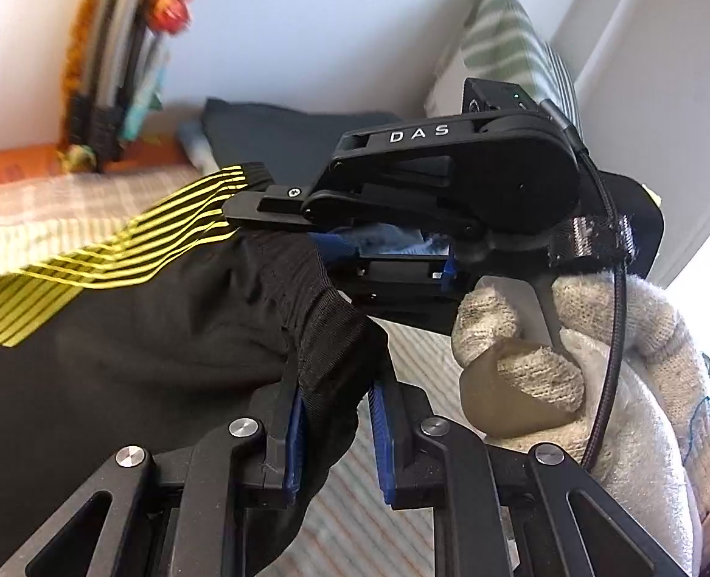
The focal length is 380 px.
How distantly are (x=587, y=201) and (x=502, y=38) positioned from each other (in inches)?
23.18

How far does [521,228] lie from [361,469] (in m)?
0.17

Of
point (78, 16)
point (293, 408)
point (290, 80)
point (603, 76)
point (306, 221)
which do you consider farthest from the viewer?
point (603, 76)

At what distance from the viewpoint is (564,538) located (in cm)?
4.5

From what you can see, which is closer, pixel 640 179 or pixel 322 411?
pixel 322 411

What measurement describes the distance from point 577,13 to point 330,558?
4.202 ft

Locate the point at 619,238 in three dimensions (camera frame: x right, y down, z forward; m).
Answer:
(0.081, -0.013, 0.093)

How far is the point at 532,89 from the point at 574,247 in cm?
56.7

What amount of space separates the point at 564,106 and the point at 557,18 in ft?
1.08

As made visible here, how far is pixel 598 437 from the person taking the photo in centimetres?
8.3

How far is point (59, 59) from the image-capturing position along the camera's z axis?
0.22 meters

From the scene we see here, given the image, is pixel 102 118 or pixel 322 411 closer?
pixel 322 411

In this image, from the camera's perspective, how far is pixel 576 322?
0.351 feet

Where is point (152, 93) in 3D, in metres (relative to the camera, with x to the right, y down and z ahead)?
(-0.184, -0.174, 0.270)

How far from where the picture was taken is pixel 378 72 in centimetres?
53.6

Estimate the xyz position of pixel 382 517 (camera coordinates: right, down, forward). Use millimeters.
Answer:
(18, 135, 192)

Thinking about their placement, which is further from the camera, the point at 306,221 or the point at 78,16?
the point at 78,16

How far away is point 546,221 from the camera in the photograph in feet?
0.36

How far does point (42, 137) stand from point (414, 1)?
551 mm

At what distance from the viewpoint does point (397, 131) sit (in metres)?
0.11

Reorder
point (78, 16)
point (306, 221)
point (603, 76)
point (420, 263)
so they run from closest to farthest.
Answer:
point (306, 221), point (420, 263), point (78, 16), point (603, 76)

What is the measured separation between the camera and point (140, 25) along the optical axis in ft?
0.71

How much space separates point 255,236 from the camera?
0.15 meters
